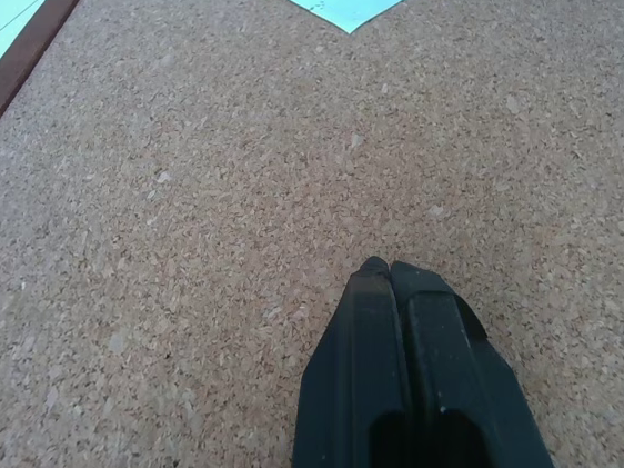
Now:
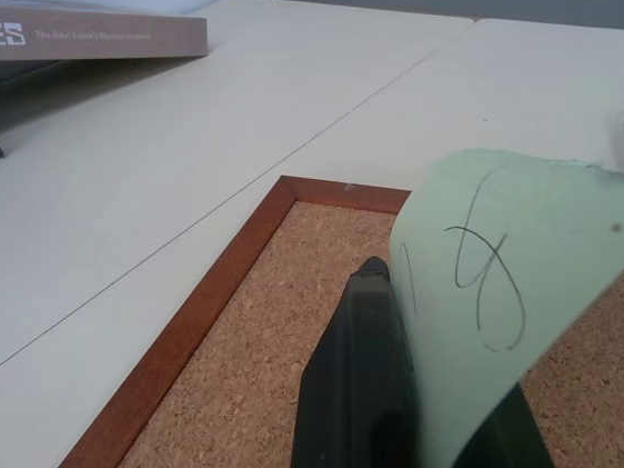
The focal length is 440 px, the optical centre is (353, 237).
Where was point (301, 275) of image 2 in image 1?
[114, 10]
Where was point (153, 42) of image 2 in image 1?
out of view
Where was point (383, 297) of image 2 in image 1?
on the gripper
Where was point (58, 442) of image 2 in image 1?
out of view
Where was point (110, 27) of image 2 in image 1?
out of view
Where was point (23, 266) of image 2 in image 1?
out of view
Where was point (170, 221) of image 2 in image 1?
out of view
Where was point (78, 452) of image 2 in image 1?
out of view
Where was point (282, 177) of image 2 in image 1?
out of view
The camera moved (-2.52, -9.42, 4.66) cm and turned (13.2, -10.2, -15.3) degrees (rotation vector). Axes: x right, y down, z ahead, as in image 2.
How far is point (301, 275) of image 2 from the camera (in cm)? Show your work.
Match in image 1: (114, 10)
Lens distortion: small
Corrected for the turn = (114, 10) rotated by (-13.2, 10.2, 15.3) degrees = (267, 99)
Disparity in y = 99 - 275 = -176 px
Pixels from centre = 99 - 237 = -138 px
Depth = (focal length * move down - pixels from centre * move ahead) / disparity = (440 * (-9.42) - (-138) * 4.66) / (-176) = (-4144.8 - (-643.08)) / (-176) = -3501.72 / (-176) = 19.9 cm
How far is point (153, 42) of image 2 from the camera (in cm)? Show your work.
Match in image 1: out of view, so can't triangulate
Depth ~ 41.2 cm
